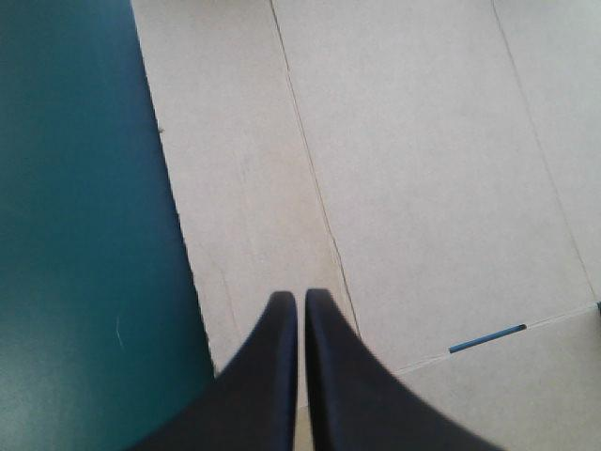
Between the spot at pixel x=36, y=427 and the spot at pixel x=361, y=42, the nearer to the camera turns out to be the spot at pixel x=36, y=427.
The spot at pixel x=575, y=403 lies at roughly thirty-two centimetres from the camera.
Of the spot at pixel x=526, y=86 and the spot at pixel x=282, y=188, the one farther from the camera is the spot at pixel x=526, y=86.
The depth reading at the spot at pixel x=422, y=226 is thirty-three centimetres.
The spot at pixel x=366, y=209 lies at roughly thirty-two centimetres from the camera.
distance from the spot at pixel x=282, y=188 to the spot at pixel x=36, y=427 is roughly twenty centimetres
